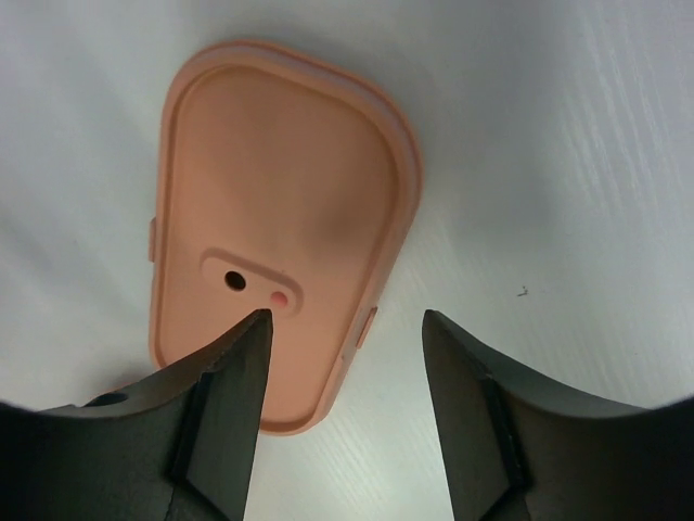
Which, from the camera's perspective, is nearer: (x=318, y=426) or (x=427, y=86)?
(x=427, y=86)

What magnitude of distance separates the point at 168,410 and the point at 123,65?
0.148 metres

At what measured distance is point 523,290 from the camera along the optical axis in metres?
0.172

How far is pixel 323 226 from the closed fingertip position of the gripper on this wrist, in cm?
4.0

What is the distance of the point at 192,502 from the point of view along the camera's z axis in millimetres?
77

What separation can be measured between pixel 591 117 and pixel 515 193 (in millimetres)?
34

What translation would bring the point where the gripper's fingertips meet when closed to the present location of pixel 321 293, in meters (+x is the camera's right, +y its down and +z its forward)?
(-0.011, -0.007, 0.033)

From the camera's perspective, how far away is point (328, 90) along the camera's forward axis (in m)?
0.142

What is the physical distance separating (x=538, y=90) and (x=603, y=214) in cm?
5.1

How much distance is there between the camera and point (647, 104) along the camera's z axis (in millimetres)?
134

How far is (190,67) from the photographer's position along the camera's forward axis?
0.147m

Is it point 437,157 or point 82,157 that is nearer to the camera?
point 437,157

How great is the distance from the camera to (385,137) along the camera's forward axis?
0.145 metres

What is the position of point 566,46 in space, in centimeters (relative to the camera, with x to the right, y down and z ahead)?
(6.7, -6.8, 13.1)

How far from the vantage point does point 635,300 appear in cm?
16.5

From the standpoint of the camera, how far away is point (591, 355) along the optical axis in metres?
0.181

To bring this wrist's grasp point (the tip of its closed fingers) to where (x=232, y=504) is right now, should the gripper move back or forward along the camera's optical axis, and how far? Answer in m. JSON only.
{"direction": "back", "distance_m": 0.048}

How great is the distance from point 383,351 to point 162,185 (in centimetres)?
12.1

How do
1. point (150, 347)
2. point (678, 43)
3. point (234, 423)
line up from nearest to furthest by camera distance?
point (234, 423) < point (678, 43) < point (150, 347)

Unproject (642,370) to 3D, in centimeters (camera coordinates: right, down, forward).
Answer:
(12.5, 4.5, 18.0)

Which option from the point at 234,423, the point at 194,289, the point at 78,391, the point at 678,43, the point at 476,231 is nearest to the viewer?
the point at 234,423

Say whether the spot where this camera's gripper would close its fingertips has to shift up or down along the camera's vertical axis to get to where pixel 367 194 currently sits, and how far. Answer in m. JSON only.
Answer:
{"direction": "up", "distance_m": 0.045}

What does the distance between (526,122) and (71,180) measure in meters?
0.192

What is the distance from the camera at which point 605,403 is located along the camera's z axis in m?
0.072

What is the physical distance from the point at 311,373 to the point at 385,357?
3.7 cm

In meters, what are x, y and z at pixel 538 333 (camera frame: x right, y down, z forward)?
(0.080, 0.029, 0.181)

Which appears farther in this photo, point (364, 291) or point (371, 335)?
point (371, 335)
